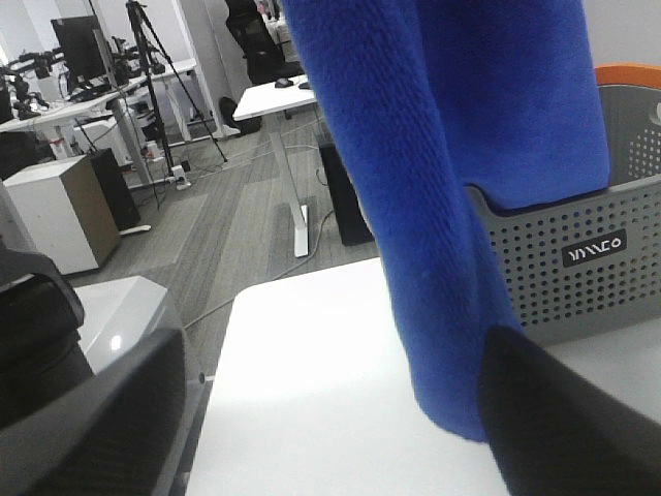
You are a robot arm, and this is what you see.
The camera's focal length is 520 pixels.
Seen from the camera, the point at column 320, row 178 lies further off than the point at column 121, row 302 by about 1.60 meters.
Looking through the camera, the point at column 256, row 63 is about 3.65 meters away.
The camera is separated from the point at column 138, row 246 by 2.74 meters.
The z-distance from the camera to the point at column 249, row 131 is 4.40 meters.
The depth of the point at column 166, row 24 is 4.08 meters.
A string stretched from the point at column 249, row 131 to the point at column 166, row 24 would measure 1.03 meters.
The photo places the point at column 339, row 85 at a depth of 0.11 meters.
